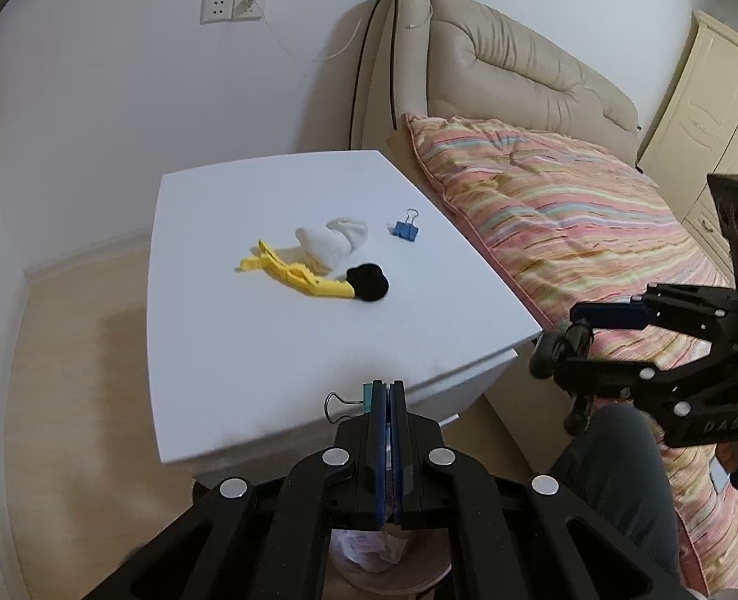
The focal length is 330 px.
What depth does the camera see the bed at (569, 217) at?
0.568 m

How far does the white table at (236, 335) sit from the bed at (569, 217)?
0.644 m

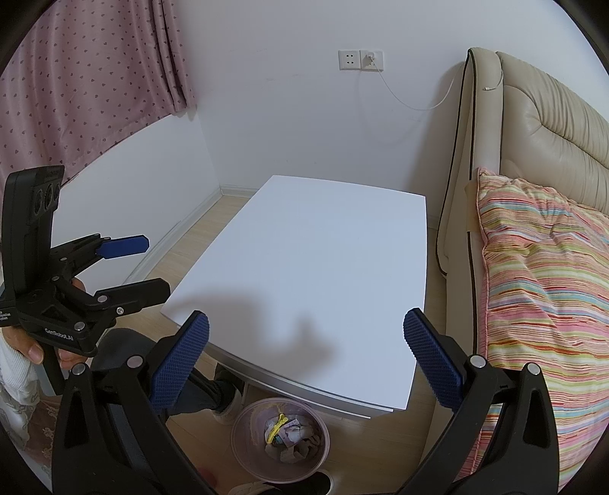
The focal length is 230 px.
What depth does the camera see the socket at (371, 60) at?
0.642 m

How far does the white wall at (286, 114) sit from the socket at (371, 60)?
0.458 m

